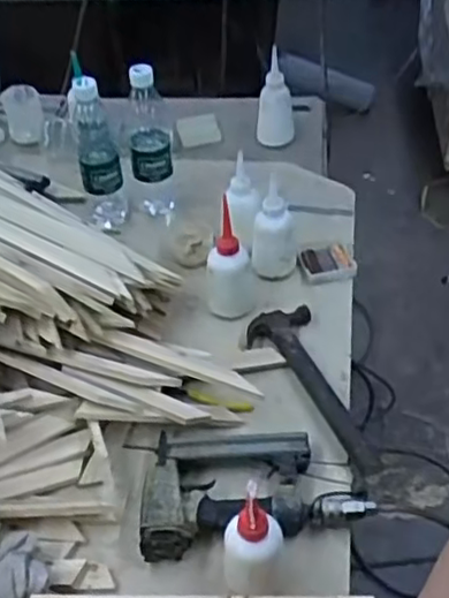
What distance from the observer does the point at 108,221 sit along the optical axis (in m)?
1.166

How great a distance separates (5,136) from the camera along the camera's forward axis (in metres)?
1.400

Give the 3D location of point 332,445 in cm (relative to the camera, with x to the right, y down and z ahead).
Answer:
(12.3, 16.7, 83.0)

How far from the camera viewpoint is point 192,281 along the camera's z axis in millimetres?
1064

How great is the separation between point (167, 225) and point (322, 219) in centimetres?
24.5

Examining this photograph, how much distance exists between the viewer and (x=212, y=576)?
0.718 m

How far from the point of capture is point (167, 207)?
46.81 inches

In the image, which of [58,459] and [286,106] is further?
[286,106]

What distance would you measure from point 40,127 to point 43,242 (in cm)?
45.4

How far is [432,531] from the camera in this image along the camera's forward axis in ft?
4.849

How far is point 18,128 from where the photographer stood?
1.390 meters

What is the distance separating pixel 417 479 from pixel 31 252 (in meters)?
0.985

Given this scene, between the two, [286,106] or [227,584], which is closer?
[227,584]

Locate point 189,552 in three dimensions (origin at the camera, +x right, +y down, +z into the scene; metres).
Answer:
(-0.036, 0.262, 0.743)

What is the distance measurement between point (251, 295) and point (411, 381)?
835mm

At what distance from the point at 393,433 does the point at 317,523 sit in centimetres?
90.0

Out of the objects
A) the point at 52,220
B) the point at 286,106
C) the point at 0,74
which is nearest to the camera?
the point at 52,220

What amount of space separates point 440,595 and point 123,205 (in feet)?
2.981

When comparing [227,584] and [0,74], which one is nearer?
[227,584]

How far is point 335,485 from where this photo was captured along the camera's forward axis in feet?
2.665

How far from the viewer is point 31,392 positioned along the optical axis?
84.3cm

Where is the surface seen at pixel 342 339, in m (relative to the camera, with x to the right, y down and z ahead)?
(0.152, 0.052, 0.950)

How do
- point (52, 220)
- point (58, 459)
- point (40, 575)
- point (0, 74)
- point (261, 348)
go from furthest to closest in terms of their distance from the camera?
point (0, 74), point (52, 220), point (261, 348), point (58, 459), point (40, 575)
